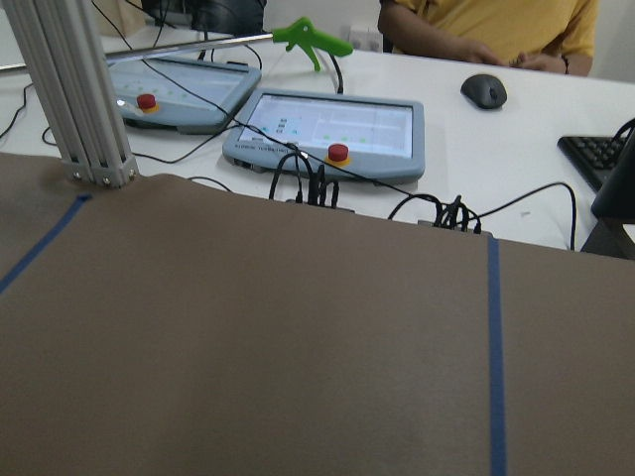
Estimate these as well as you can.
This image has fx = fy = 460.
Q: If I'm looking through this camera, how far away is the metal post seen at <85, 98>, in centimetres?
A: Depth: 40.8 centimetres.
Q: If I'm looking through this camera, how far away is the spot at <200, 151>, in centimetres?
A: Depth: 71.4 centimetres.
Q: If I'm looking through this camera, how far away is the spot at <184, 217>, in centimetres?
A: Depth: 44.8 centimetres.
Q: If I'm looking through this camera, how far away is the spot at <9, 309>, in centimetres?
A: Depth: 36.2 centimetres.
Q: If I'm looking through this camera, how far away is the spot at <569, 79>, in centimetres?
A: Depth: 96.3 centimetres.
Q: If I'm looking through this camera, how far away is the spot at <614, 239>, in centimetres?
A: Depth: 49.5 centimetres.
